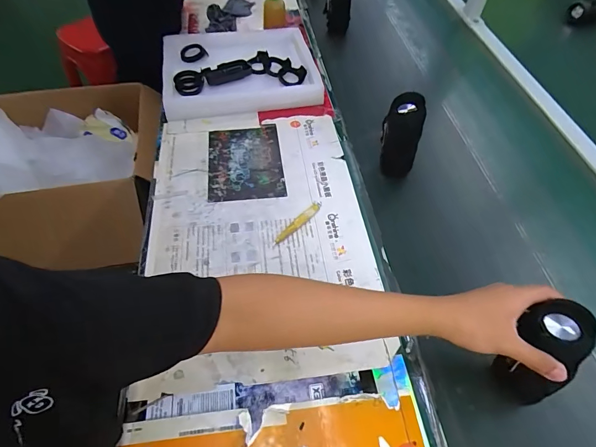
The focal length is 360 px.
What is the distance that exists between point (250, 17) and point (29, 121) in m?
0.706

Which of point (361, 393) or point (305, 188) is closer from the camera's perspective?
point (361, 393)

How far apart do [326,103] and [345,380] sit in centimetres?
59.6

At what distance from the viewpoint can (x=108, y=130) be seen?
3.217ft

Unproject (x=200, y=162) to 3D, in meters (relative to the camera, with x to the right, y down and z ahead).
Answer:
(-0.193, -0.120, 0.723)

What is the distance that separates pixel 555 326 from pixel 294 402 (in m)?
0.317

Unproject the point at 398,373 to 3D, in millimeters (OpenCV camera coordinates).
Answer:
(136, 203, 494)

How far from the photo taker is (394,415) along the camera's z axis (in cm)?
46.1

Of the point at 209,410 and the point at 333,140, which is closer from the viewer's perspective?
the point at 209,410

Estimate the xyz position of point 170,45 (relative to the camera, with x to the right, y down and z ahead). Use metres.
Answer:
(-0.324, -0.453, 0.926)

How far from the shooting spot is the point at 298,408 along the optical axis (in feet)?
1.518

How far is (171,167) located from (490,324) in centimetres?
59.6

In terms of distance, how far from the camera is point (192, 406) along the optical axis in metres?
0.461

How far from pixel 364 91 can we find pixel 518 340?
0.781 m

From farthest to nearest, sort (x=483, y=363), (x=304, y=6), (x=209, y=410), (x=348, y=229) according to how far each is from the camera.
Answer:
(x=304, y=6) > (x=348, y=229) > (x=483, y=363) > (x=209, y=410)

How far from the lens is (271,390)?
1.562 ft

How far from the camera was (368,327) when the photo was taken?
0.408 m

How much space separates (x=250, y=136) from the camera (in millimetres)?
778

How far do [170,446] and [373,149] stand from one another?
0.595m

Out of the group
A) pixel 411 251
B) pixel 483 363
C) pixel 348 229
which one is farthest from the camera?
pixel 411 251

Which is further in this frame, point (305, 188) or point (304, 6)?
point (304, 6)

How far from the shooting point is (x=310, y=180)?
0.703 metres

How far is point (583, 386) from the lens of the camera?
1.689 feet
